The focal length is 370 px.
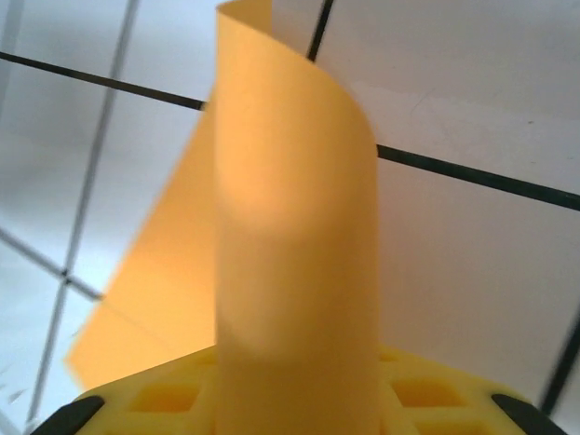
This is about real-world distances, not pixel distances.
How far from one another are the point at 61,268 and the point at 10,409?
3.67 inches

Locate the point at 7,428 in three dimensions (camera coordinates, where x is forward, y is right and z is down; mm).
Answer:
(204, -160, 120)

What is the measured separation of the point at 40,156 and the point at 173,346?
0.434 feet

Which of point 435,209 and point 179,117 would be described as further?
point 179,117

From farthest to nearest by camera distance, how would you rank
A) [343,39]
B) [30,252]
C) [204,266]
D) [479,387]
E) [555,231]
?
[30,252] → [204,266] → [343,39] → [555,231] → [479,387]

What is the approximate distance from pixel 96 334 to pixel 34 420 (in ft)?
0.236

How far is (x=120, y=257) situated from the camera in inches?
6.63

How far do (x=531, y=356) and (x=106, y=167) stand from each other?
7.16 inches

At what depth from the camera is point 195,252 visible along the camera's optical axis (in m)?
0.150

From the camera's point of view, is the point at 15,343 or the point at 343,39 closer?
the point at 343,39

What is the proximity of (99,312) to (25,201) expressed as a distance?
3.32 inches

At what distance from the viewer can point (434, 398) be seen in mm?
70

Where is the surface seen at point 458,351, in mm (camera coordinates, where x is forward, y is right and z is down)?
(106, 49, 39)

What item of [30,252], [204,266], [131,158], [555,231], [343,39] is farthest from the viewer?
[30,252]

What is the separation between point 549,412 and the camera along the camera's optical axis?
0.316 feet

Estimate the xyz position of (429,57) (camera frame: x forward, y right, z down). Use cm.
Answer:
(11.3, 4.3, -4.9)

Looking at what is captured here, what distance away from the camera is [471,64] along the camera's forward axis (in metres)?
0.108

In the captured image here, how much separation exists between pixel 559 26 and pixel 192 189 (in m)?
0.130

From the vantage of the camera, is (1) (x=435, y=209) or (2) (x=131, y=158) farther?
(2) (x=131, y=158)

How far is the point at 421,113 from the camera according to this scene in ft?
0.371

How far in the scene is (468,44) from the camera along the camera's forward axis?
10.8cm

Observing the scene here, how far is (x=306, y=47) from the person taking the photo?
0.429ft

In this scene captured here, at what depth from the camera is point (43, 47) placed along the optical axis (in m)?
0.200
